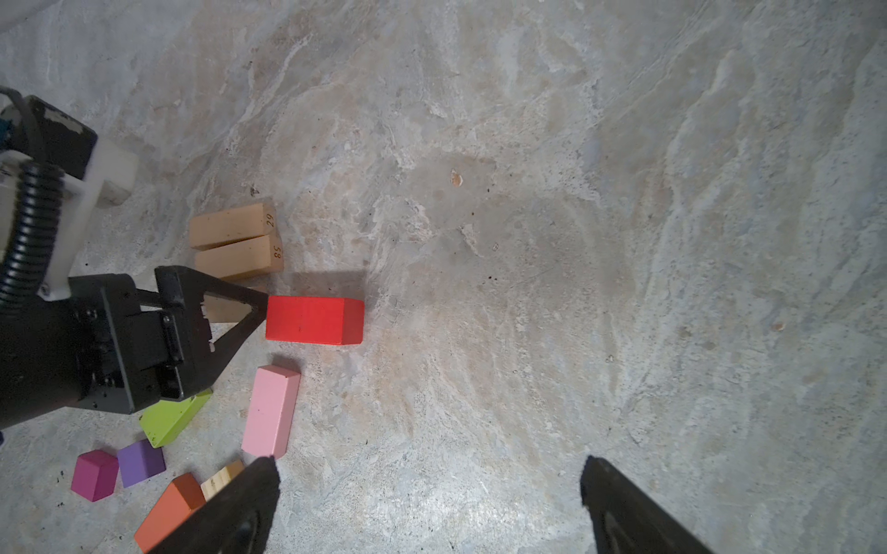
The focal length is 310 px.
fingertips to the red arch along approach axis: 12.0 centimetres
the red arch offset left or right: left 7.6 centimetres
